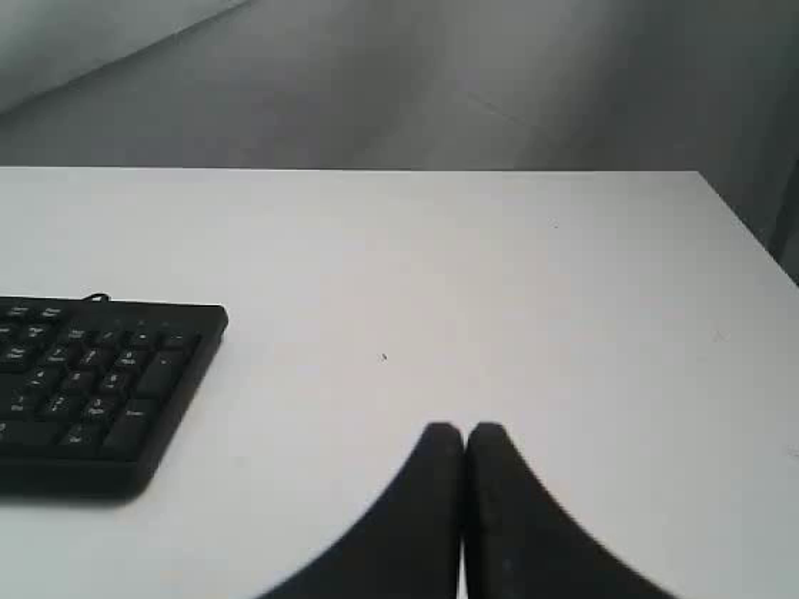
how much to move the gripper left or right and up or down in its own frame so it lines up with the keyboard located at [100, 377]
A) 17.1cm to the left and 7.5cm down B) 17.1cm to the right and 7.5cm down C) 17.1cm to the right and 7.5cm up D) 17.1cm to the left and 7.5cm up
A) 17.1cm to the left and 7.5cm down

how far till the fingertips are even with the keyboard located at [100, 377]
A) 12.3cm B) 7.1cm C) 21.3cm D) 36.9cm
C) 21.3cm

